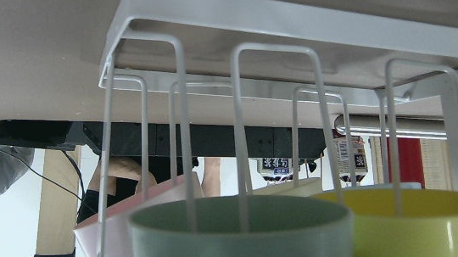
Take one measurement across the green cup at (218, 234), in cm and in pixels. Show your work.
True size ≈ 6.8 cm
Endpoints: (130, 234), (353, 234)
Apparent size = 353 - 130 = 223 px
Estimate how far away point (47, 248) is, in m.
1.064
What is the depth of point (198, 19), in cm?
13.9
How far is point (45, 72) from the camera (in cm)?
27.6
